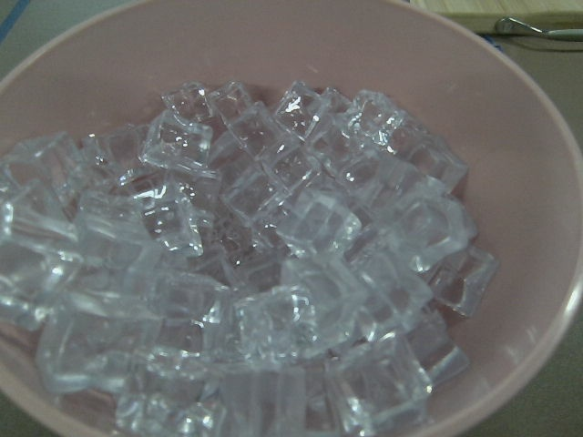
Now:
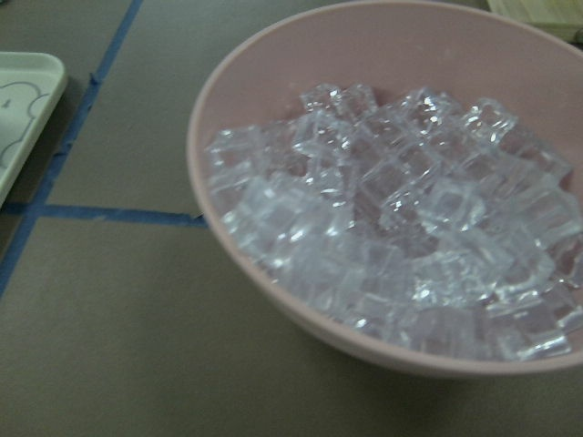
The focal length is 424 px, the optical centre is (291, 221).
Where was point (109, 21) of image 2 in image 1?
[6, 18]
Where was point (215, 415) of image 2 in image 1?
out of view
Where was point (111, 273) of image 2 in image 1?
out of view
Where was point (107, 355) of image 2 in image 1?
out of view
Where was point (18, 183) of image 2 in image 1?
out of view
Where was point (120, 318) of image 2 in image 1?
out of view
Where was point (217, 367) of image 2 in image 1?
hidden
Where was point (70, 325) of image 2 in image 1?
out of view
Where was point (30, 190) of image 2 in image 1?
out of view
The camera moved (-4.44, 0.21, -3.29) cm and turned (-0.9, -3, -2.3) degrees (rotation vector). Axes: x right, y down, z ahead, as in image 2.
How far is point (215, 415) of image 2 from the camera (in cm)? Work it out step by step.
Same point in image 1: out of view, so can't triangulate
Depth: about 20.5 cm
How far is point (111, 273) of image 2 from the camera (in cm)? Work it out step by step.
Same point in image 1: out of view, so can't triangulate
Depth: about 24.7 cm
